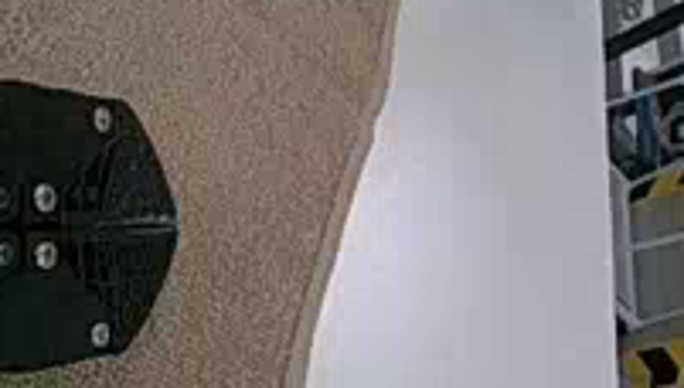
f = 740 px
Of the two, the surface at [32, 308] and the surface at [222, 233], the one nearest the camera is the surface at [32, 308].
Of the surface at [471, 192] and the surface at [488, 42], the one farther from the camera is the surface at [488, 42].
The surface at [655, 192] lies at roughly 2363 millimeters from the camera.
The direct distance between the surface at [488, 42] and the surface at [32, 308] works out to 309 millimeters.
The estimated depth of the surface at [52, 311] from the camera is 165 millimeters.
